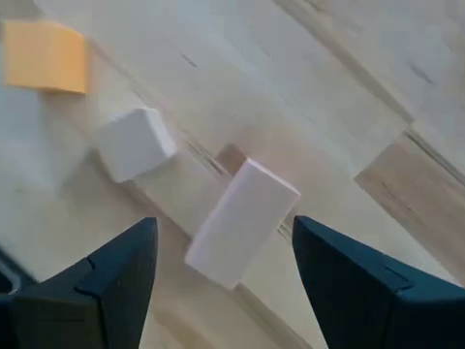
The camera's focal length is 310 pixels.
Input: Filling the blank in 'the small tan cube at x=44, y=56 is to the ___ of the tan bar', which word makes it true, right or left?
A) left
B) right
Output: A
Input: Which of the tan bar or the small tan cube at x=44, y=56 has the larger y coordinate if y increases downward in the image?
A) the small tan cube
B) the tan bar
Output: B
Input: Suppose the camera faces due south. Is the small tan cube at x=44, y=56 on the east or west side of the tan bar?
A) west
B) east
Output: B
